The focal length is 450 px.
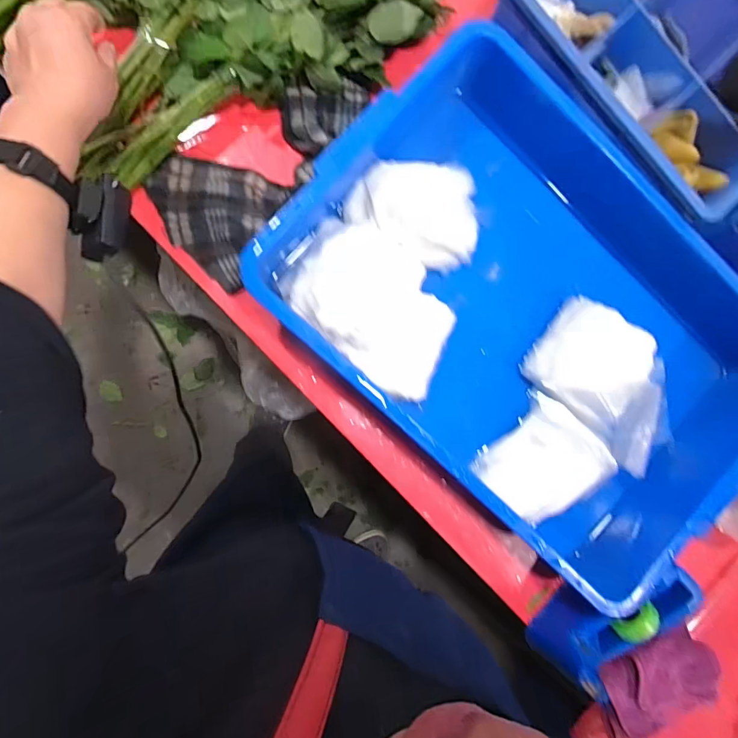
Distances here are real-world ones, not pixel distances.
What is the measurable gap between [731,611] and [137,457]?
1377mm

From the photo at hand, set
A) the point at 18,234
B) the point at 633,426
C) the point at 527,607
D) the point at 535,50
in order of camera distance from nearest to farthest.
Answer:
1. the point at 18,234
2. the point at 535,50
3. the point at 633,426
4. the point at 527,607

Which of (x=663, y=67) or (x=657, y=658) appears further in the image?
(x=657, y=658)

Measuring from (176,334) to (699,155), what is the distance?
124.4cm

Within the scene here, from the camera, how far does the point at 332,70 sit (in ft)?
1.81

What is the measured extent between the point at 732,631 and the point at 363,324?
0.74 meters

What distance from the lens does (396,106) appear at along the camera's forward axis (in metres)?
0.50

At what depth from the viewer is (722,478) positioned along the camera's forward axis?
1.827ft

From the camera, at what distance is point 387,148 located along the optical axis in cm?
54.6

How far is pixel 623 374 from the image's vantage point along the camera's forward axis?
0.56 m

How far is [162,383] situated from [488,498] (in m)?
1.10

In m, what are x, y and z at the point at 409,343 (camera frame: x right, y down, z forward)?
(0.050, -0.031, 0.556)

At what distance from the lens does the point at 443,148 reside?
0.60 metres

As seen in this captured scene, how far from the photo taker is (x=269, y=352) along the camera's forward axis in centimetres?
58.8

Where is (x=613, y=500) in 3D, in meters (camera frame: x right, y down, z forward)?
(0.328, 0.176, 0.605)

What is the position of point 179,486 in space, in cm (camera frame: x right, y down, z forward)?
(-54.6, 33.8, 129.9)

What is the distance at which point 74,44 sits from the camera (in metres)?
0.37

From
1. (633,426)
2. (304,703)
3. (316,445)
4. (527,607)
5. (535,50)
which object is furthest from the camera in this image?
(316,445)

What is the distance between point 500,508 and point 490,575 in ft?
0.61

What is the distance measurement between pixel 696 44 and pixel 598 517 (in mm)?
652

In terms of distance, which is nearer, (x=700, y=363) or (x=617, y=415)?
(x=617, y=415)

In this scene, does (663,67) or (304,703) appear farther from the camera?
(663,67)

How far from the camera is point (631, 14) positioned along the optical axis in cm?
51.8
